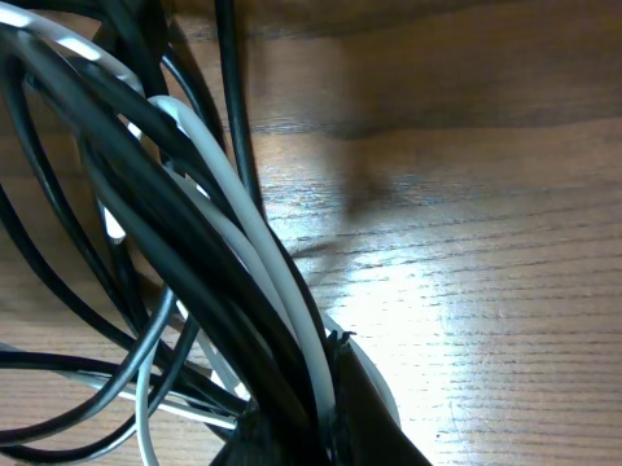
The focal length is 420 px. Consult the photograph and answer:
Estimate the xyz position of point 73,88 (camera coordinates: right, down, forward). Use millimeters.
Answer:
(-43, -26, 74)

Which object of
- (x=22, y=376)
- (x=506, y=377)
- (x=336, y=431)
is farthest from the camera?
(x=22, y=376)

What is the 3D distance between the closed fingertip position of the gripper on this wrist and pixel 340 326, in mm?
47

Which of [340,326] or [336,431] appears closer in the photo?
[336,431]

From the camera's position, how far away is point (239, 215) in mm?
79

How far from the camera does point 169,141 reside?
8.2 cm

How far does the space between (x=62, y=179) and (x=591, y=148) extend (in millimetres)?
155

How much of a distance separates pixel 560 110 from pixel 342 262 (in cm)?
7.0

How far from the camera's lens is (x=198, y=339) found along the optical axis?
0.144 m

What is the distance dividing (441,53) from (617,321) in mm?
93

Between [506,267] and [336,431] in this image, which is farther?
[506,267]

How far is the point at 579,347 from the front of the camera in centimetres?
12.9

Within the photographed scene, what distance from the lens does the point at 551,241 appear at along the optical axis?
11.8cm

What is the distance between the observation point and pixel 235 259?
0.240 ft

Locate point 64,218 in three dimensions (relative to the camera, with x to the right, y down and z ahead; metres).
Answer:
(-0.082, -0.005, 0.137)

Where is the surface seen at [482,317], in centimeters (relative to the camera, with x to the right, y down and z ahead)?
(5.3, 2.6, 13.0)

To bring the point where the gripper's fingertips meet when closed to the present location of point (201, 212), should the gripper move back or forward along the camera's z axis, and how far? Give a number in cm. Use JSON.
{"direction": "back", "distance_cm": 1.7}

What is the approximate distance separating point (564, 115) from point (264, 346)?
0.092 meters

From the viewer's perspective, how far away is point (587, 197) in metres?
0.112

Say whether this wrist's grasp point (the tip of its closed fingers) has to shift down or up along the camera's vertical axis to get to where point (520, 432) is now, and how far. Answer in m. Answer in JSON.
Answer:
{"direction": "down", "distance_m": 0.034}

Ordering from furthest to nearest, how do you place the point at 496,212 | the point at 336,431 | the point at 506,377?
1. the point at 506,377
2. the point at 496,212
3. the point at 336,431

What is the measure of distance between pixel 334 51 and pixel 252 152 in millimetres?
36

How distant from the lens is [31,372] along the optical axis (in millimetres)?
176

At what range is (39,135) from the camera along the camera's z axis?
13.1 centimetres

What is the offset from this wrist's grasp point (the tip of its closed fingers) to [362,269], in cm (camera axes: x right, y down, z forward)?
(1.8, -2.3, 3.6)

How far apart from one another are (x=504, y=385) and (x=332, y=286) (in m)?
0.066
